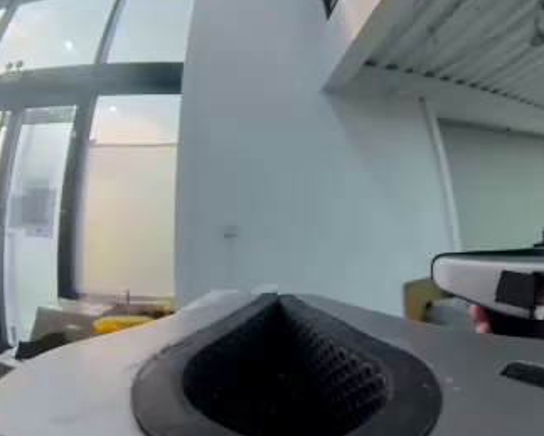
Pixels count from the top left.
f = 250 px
**Question:** What's the depth of the surface at x=465, y=12 in this frame? Reply in plain English.
**Answer:** It's roughly 1.2 m from the lens.

**Question:** Please tell me the depth of the surface at x=128, y=214 as seen from the camera. Reply in plain English.
**Answer:** I'd estimate 1.9 m.

**Question:** What's the distance from my viewpoint to the surface at x=83, y=37? Reply in plain English.
**Answer:** That's 1.8 m.

**Question:** How far is the surface at x=317, y=187 from where the picture was taken? Reply in plain English.
**Answer:** Estimated at 1.9 m.

**Question:** Find the distance between the surface at x=204, y=68 and the camera. Reply in plain English.
**Answer:** About 1.8 m from the camera.

